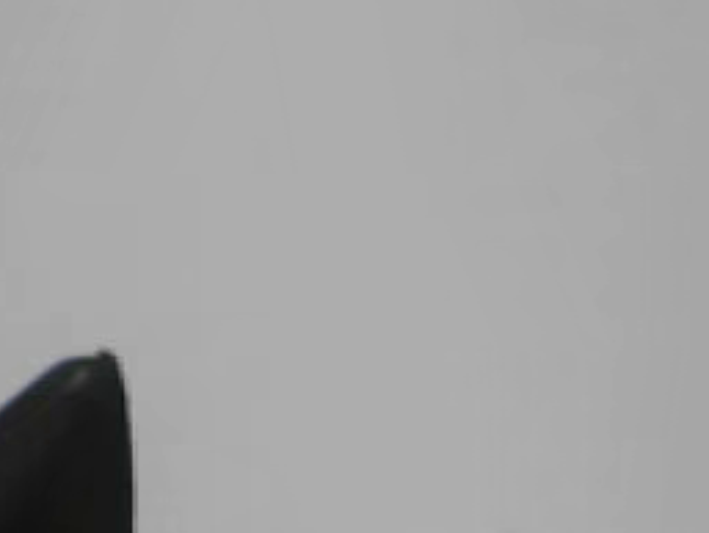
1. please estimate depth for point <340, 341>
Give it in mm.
414 mm, roughly.
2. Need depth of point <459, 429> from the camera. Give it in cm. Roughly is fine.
Approximately 39 cm.
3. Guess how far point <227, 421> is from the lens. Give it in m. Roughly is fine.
0.40 m, roughly.
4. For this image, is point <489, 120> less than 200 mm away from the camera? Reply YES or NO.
NO
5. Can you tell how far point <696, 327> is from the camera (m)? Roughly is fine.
The depth is 0.40 m.
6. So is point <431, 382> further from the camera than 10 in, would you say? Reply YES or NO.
YES
